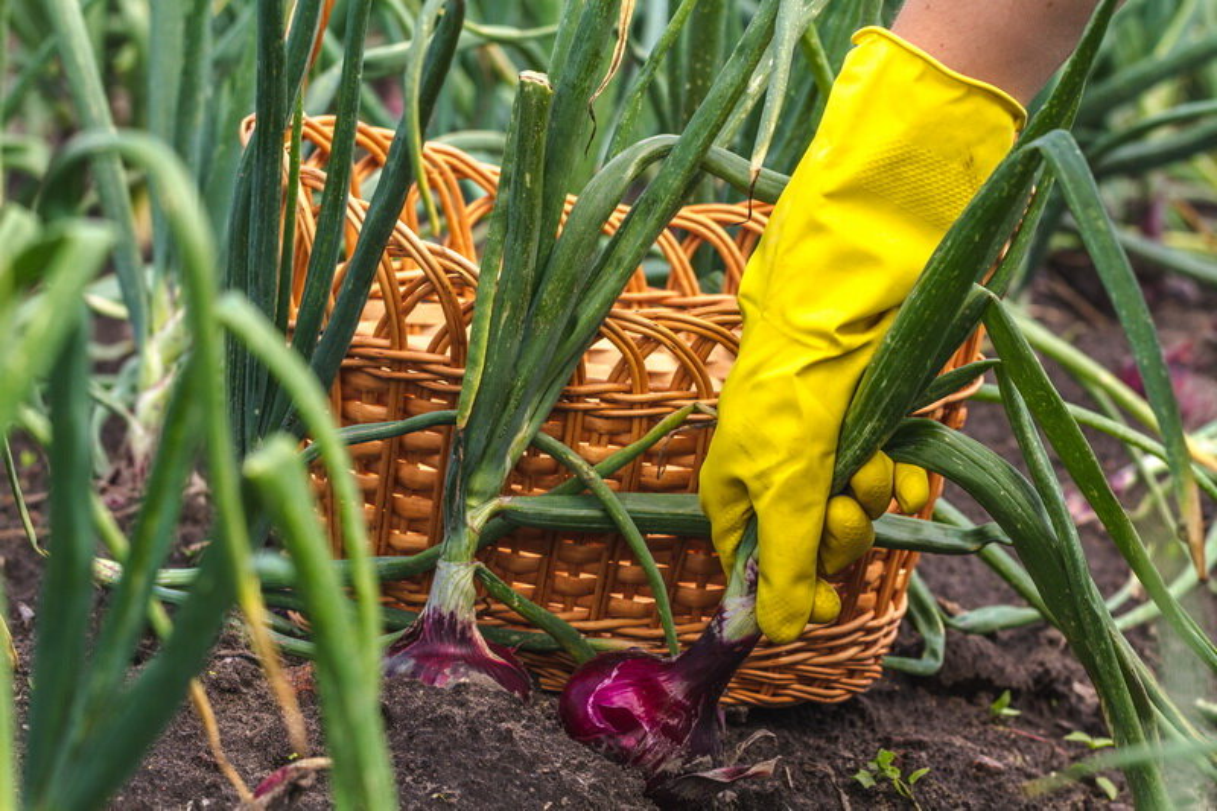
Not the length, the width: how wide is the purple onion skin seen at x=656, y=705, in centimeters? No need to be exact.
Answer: roughly 6 centimeters
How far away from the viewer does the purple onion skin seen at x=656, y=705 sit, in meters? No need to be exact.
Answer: roughly 0.89 meters
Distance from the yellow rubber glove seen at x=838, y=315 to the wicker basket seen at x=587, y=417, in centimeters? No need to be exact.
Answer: roughly 15 centimeters
